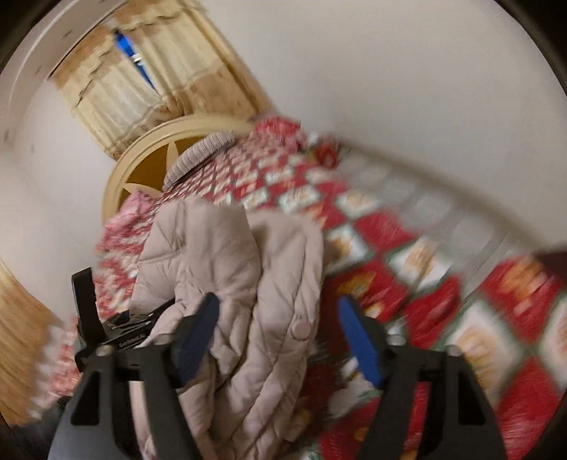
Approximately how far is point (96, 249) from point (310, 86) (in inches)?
100.16

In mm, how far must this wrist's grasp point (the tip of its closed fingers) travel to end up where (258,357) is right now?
46

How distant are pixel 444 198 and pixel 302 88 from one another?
1358mm

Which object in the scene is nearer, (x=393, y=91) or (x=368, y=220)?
(x=368, y=220)

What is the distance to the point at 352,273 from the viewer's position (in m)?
0.237

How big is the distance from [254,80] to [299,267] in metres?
1.752

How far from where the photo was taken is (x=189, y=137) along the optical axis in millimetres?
1485

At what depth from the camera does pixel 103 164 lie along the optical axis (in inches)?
54.56

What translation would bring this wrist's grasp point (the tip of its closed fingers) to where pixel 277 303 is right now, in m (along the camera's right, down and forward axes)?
(-0.002, 0.010, 0.029)

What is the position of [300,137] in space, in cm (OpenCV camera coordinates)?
(15.5, -72.1, 137.7)

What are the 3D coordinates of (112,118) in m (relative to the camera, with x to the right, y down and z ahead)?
(-1.428, -1.063, 1.212)

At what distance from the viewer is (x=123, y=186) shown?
151.7cm

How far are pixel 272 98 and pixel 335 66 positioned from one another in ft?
2.062

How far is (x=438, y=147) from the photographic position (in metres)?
0.788

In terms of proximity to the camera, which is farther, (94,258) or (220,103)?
(94,258)

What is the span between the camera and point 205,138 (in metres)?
1.324

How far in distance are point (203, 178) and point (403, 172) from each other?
127.9 centimetres

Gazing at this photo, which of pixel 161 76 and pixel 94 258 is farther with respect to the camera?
pixel 94 258

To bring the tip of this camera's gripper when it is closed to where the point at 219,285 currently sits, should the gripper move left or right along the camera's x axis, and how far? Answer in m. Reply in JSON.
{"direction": "left", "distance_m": 0.049}

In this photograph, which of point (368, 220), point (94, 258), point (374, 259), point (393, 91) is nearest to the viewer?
point (374, 259)

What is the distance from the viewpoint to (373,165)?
151.3 centimetres

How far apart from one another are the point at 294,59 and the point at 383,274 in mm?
1847

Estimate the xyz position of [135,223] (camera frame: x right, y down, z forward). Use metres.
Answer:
(-1.050, -0.135, 1.333)

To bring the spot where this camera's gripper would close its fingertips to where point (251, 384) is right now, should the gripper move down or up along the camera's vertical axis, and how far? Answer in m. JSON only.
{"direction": "down", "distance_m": 0.060}

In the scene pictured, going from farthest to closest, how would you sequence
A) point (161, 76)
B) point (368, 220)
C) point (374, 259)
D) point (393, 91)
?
point (161, 76), point (393, 91), point (368, 220), point (374, 259)

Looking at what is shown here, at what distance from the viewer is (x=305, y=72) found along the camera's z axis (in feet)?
4.354

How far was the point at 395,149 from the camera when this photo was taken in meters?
1.153
